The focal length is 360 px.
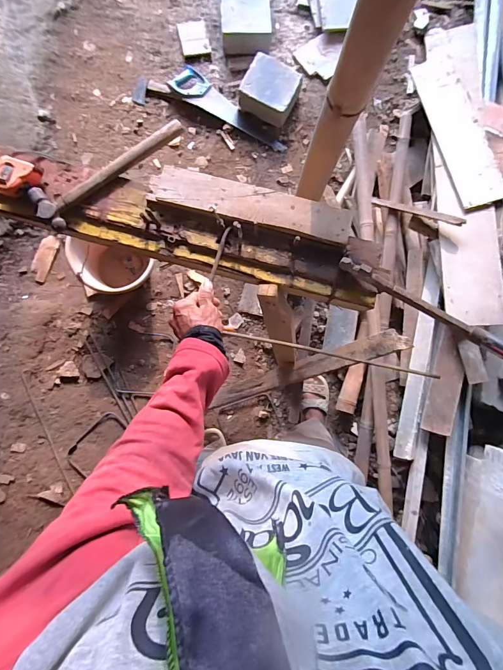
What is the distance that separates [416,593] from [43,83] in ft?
6.704

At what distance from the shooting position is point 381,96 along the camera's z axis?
1.635 m

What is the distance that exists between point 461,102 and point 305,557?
1.757 metres

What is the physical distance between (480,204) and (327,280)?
105.3cm

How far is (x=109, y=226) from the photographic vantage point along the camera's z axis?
609 mm

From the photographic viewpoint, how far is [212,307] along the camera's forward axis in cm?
54.4

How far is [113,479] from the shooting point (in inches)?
14.06

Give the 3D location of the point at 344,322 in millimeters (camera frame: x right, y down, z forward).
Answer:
(371, -49, 1405)

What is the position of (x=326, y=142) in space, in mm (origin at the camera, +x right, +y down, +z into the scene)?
(124, -319, 586)

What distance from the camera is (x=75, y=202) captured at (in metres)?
0.593

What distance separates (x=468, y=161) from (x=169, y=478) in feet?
4.956

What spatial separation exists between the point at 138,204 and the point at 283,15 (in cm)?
173.1

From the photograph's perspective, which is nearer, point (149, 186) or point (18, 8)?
point (149, 186)

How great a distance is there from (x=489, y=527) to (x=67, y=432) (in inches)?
61.42

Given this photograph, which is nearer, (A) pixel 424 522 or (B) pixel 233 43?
(A) pixel 424 522

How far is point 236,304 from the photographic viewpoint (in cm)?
148.1

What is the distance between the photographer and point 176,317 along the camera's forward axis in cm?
53.0

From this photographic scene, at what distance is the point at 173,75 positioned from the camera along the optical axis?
1.595 meters

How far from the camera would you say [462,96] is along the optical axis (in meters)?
1.400

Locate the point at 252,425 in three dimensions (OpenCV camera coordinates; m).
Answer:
(0.003, 0.362, 1.421)

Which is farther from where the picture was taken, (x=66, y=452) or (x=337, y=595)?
(x=66, y=452)

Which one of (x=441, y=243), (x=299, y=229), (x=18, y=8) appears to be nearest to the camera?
(x=299, y=229)

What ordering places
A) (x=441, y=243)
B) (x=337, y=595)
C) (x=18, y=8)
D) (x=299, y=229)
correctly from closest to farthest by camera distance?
(x=337, y=595)
(x=299, y=229)
(x=441, y=243)
(x=18, y=8)
